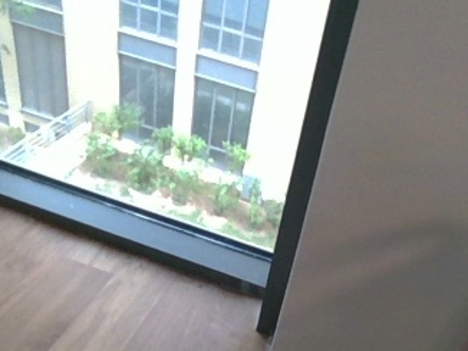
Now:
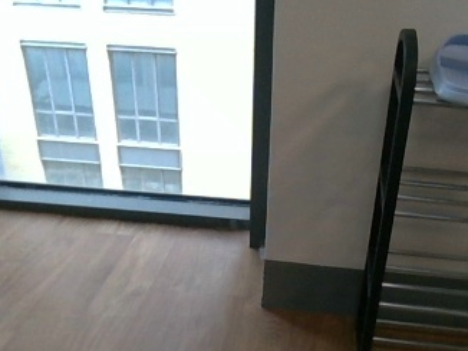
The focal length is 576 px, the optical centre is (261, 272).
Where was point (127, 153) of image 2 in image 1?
[204, 63]
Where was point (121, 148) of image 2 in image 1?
[199, 57]
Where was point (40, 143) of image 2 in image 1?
[120, 35]
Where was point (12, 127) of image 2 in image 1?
[94, 11]
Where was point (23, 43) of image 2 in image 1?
out of view
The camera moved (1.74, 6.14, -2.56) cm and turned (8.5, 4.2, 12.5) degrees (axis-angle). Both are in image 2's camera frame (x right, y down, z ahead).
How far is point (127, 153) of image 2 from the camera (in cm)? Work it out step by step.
In image 1: (204, 63)
Lens distortion: small
Without the rotation = (204, 63) rotated by (-8.5, -4.2, -12.5) degrees = (131, 174)
Disparity in y = 174 - 153 = 21 px
Pixels from centre = 174 - 272 = -98 px
Depth = (focal length · move down - pixels from centre · move ahead) / disparity = (576 · 6.14 - (-98) · (-2.56)) / 21 = (3536.64 - 250.88) / 21 = 3285.76 / 21 = 156.5 cm
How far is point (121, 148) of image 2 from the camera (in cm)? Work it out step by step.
In image 1: (199, 57)
Lens distortion: small
Without the rotation = (199, 57) rotated by (-8.5, -4.2, -12.5) degrees = (125, 169)
Disparity in y = 169 - 148 = 21 px
Pixels from centre = 169 - 272 = -103 px
Depth = (focal length · move down - pixels from centre · move ahead) / disparity = (576 · 6.14 - (-103) · (-2.56)) / 21 = (3536.64 - 263.68) / 21 = 3272.96 / 21 = 155.9 cm
